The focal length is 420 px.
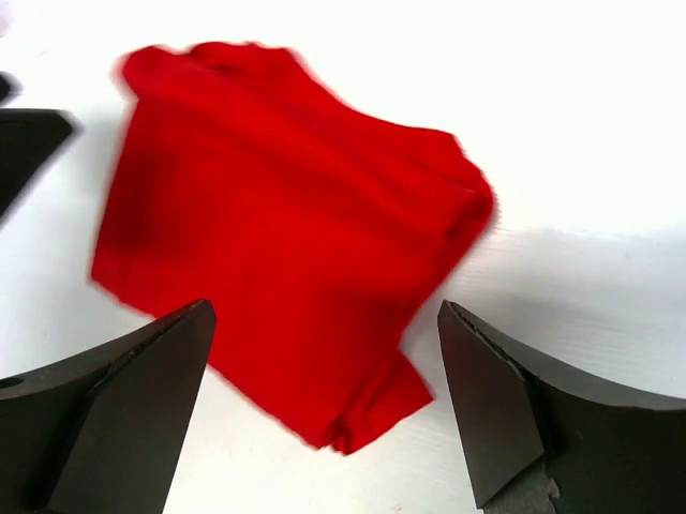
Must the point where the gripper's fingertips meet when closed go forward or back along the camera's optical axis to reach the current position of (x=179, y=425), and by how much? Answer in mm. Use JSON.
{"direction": "back", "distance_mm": 30}

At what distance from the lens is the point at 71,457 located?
7.2 cm

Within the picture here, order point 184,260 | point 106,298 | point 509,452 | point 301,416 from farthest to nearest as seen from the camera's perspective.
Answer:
1. point 106,298
2. point 184,260
3. point 301,416
4. point 509,452

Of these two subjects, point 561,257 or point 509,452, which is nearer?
point 509,452

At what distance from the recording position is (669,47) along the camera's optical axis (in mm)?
204

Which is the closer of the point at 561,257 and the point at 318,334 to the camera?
the point at 561,257

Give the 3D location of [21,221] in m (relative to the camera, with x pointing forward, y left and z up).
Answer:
(0.422, 0.327, 0.043)

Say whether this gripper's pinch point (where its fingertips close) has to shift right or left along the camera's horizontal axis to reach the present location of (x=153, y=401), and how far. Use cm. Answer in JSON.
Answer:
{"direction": "left", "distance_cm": 4.0}

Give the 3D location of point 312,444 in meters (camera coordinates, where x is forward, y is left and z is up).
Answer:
(0.284, 0.021, -0.123)

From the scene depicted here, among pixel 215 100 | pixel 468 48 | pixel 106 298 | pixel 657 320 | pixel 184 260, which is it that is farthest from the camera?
pixel 106 298

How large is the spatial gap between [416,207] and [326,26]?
137 millimetres

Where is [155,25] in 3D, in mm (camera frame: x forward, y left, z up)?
(329, 148, 189)

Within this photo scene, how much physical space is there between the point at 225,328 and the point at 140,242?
0.301 ft

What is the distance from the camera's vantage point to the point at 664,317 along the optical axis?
0.216 meters

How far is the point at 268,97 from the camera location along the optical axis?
27.1 cm

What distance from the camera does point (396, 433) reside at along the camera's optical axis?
28.4cm

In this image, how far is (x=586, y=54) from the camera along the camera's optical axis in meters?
0.217

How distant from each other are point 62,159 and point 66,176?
0.017 metres

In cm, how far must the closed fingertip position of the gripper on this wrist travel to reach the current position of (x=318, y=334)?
13.7

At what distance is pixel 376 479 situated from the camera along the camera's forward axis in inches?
11.55

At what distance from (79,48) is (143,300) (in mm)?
234

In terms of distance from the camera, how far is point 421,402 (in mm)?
266

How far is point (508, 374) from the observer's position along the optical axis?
89 millimetres

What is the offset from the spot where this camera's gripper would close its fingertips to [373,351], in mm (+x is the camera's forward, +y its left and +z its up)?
(121, -26, -40)

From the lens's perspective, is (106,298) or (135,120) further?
(106,298)

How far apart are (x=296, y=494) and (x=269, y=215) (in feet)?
0.706

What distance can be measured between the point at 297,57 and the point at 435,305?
0.189 metres
